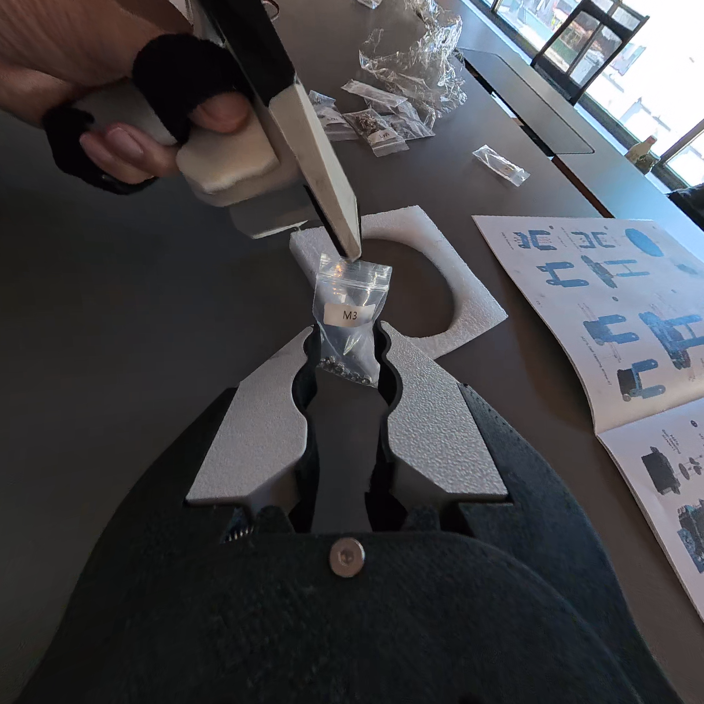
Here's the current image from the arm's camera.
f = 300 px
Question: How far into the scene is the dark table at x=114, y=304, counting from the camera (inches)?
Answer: That's 6.3 in.

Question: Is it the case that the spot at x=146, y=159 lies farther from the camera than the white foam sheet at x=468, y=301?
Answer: no

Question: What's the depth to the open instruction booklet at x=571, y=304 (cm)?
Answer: Looks like 24.4 cm.

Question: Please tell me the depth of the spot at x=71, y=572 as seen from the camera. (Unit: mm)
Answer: 111 mm, roughly.

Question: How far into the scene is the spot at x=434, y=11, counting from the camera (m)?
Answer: It's about 0.493 m away.

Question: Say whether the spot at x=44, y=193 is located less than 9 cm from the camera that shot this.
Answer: no

